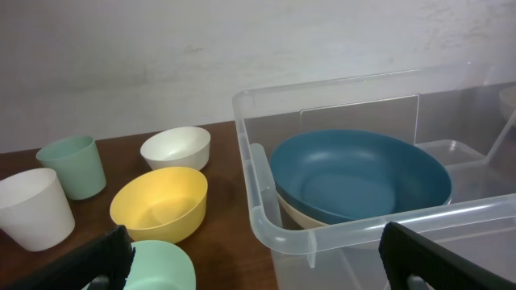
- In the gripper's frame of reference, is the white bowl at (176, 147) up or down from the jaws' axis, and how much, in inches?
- 6 in down.
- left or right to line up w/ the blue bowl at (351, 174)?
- Right.
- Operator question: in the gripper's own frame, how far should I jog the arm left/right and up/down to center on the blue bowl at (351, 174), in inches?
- 5 in to the right, then 5 in down.
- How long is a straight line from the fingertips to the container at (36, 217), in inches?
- About 13 in.
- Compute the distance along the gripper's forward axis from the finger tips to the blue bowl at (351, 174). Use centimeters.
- About 24 cm.
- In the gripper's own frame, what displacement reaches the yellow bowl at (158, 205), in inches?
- 6 in to the left, then 7 in down, then 9 in forward.
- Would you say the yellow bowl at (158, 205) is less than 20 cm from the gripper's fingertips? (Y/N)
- N.
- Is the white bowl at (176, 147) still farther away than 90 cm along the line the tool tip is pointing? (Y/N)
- N.
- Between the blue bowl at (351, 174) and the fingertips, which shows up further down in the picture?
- The fingertips.
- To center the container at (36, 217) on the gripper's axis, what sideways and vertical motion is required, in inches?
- 10 in to the left, then 5 in down.
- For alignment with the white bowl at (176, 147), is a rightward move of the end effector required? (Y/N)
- N.
